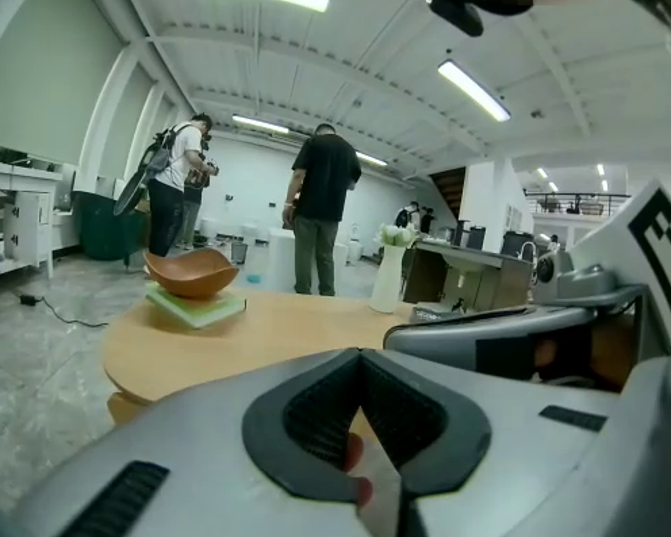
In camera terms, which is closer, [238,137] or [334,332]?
[334,332]

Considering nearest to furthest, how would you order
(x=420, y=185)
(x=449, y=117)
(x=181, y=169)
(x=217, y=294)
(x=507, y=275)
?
(x=217, y=294) < (x=507, y=275) < (x=181, y=169) < (x=449, y=117) < (x=420, y=185)

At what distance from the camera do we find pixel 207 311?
43.0 cm

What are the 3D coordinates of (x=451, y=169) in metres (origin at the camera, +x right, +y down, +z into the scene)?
(2.835, -2.428, 4.211)

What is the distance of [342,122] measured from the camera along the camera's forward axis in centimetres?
361.9

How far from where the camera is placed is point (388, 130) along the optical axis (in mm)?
3534

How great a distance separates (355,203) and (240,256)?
343.6 centimetres

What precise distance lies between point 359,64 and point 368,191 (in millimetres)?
3460

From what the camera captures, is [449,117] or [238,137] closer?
[449,117]

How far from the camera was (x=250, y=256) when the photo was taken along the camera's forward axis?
3508 mm

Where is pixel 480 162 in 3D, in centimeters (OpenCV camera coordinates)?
(284.7, -206.2, 311.9)

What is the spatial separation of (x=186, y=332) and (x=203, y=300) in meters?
0.106

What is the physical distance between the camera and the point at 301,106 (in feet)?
10.663

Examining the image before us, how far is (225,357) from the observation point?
340 millimetres

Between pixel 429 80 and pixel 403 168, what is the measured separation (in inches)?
120.20

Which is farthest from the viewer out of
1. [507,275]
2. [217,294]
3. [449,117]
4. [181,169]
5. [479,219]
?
[479,219]

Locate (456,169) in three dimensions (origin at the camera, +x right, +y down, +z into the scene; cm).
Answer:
(290.9, -237.8, 408.5)

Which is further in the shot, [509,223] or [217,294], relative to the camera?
[509,223]

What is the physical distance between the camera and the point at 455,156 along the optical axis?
360.2 centimetres

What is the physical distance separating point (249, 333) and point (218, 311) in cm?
9.6

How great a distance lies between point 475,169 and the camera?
3.421m

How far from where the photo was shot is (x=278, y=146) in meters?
4.549

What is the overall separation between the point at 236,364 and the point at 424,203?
6.421 m
